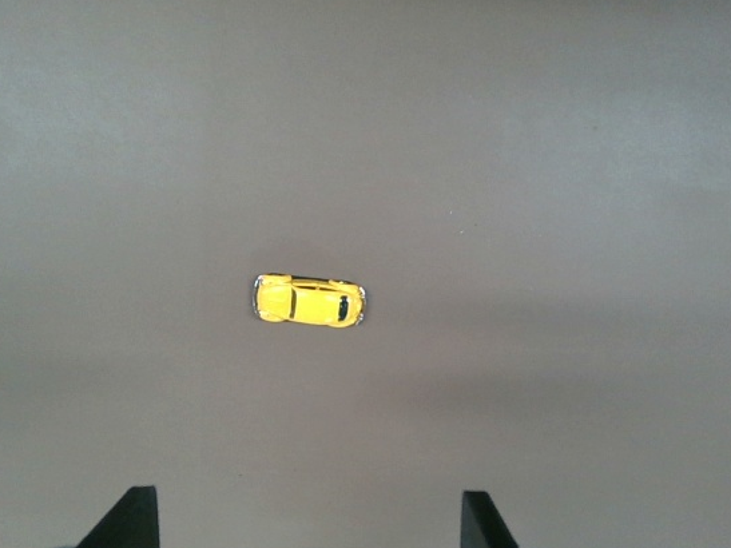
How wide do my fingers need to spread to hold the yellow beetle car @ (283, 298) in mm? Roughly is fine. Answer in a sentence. To fit around the yellow beetle car @ (283, 298), the fingers should spread 44 mm.
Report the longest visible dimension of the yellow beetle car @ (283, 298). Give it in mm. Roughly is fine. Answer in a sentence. A ruler laid along the yellow beetle car @ (283, 298) would read about 114 mm.
